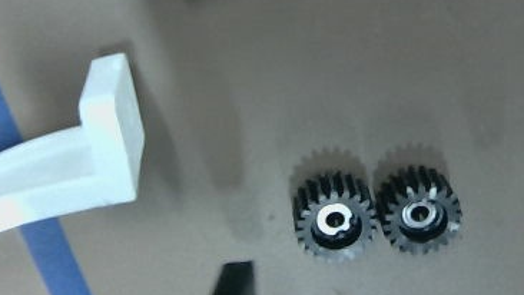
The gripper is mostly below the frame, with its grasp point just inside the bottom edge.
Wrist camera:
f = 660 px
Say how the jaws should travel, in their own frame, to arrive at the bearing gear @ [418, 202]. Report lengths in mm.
right: 6 mm, then up: 15 mm, then forward: 19 mm
